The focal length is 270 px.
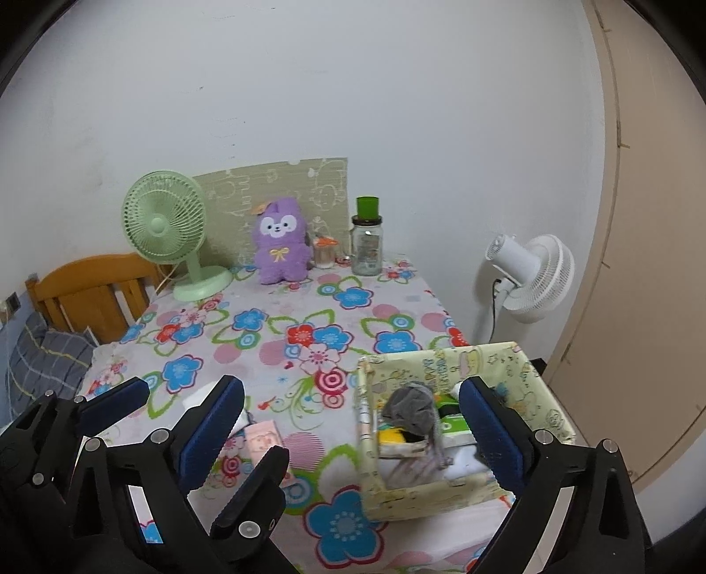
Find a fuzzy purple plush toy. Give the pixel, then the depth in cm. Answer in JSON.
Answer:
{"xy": [281, 242], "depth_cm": 61.7}

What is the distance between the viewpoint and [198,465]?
0.065m

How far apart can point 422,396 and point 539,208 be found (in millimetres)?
886

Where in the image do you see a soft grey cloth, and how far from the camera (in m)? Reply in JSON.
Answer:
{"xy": [413, 409], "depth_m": 0.247}

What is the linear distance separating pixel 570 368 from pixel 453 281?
826mm

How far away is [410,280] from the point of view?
0.639 m

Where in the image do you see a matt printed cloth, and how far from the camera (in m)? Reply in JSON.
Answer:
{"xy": [265, 318], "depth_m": 0.514}

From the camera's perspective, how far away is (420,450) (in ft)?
0.768

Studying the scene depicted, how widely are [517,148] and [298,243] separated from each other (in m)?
0.742

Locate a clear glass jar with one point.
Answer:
[366,247]

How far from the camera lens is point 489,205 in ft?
2.433

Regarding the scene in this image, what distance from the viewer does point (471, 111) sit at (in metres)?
0.580

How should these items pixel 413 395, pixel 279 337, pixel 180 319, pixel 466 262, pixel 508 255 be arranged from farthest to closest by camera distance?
1. pixel 466 262
2. pixel 508 255
3. pixel 180 319
4. pixel 279 337
5. pixel 413 395

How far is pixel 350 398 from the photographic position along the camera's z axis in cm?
35.0

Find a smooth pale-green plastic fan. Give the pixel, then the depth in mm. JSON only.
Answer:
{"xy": [166, 225], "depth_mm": 446}

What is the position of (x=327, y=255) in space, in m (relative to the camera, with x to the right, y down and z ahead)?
(-0.060, -0.121, 0.694)

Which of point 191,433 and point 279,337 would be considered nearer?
point 191,433

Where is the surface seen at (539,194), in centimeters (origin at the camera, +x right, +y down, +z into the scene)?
(66.0, -37.6, 72.6)

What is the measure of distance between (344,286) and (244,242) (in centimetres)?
33.7

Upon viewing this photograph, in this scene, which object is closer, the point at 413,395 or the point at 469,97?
the point at 413,395

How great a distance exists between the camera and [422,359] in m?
0.281

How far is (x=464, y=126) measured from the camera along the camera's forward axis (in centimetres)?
60.6
